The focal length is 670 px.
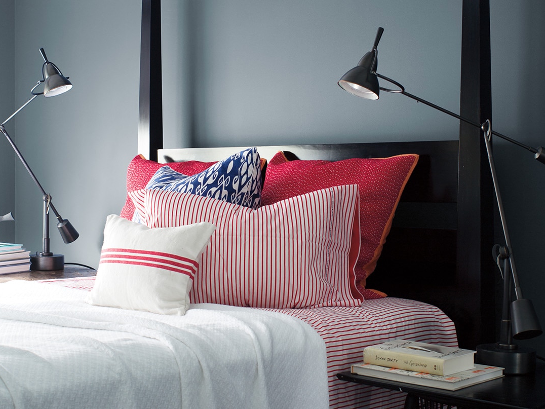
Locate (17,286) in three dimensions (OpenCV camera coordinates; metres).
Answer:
(-0.79, 0.25, 2.07)

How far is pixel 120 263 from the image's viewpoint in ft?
5.51

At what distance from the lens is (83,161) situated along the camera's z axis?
3.37m

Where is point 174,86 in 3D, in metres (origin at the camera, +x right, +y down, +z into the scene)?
(-0.43, -0.52, 2.95)

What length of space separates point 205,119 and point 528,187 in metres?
1.38

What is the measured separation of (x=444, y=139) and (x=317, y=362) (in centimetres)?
96

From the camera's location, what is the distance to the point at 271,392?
1413 millimetres

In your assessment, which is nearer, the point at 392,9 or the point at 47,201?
the point at 392,9

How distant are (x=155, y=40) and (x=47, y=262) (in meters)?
1.04

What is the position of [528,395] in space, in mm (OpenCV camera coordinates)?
(503, 374, 1329)

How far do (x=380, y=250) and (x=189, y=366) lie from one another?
0.89 metres

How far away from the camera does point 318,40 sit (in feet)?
7.99

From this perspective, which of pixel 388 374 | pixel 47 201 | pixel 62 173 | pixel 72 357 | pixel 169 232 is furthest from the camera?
pixel 62 173

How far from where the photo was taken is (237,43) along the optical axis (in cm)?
270

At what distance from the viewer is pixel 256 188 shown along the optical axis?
6.62 ft

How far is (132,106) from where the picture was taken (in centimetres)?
313

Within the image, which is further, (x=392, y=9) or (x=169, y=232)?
(x=392, y=9)

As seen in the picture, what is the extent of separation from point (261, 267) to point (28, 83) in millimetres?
2501

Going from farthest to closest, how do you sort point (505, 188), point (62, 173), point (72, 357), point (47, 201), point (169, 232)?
point (62, 173) → point (47, 201) → point (505, 188) → point (169, 232) → point (72, 357)

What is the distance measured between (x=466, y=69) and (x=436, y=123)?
246mm

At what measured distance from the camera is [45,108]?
11.8ft

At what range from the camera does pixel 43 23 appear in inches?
141

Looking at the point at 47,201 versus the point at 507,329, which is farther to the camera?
the point at 47,201
